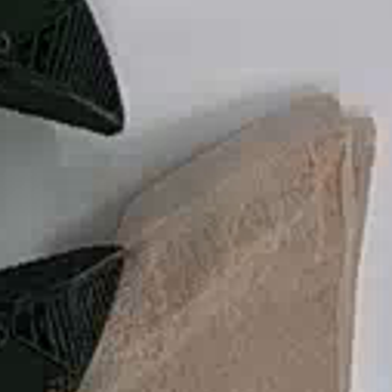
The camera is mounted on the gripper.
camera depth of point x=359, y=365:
14.8 inches
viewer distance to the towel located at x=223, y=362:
11.4 inches
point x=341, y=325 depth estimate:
13.1 inches
